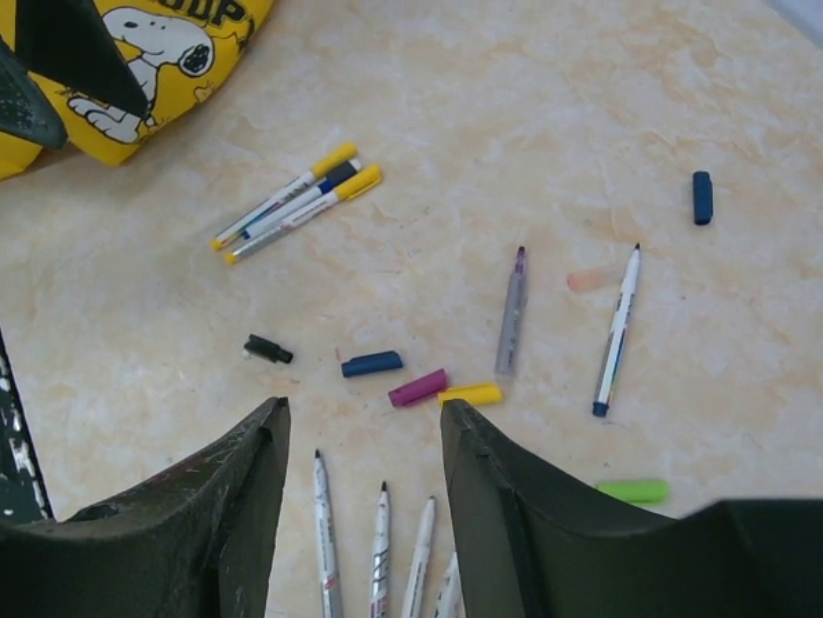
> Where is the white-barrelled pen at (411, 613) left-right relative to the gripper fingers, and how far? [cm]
My estimate is 2.1 cm right.
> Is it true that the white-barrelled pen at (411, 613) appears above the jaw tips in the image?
No.
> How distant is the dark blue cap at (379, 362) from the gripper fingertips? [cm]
It measures 22.4 cm.
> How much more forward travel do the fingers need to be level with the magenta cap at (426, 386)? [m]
0.128 m or so.
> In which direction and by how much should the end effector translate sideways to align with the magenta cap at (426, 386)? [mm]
Approximately 34 mm right.
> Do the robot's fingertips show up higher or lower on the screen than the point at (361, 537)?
In the image, the robot's fingertips appear higher than the point at (361, 537).
